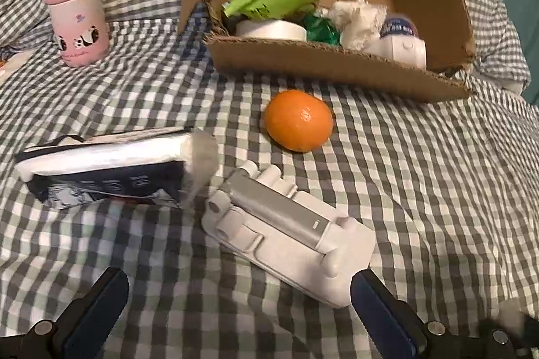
Which horizontal direction does the cardboard box at <336, 64> take toward the tissue pack in this image, right or left?

left

If you use the cardboard box at <336, 64> as a reference, is the pink panda bottle on the left or the right in the photo?

left

On the screen, to get to the cardboard box at <336, 64>, which vertical direction does the white plastic stand at <286, 240> need to take?

up

